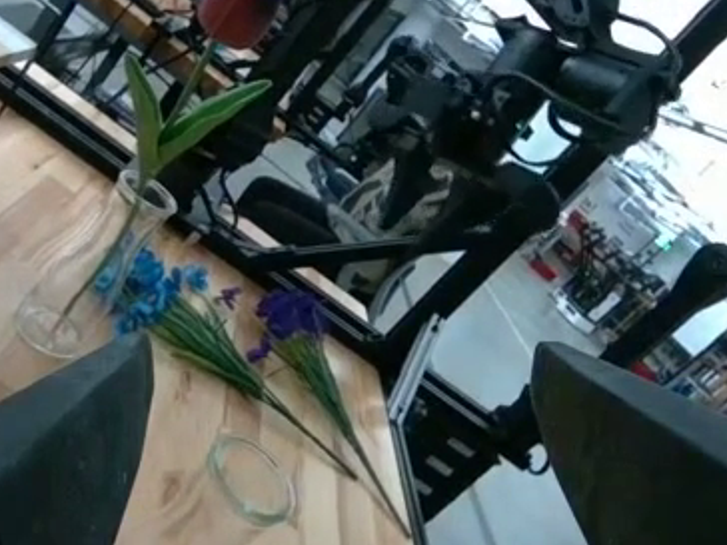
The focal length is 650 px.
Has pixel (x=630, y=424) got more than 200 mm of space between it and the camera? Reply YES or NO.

NO

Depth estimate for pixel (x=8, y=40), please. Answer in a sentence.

I'd estimate 467 mm.

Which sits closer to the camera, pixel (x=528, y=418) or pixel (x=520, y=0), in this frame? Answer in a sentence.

Pixel (x=520, y=0) is the nearer one.

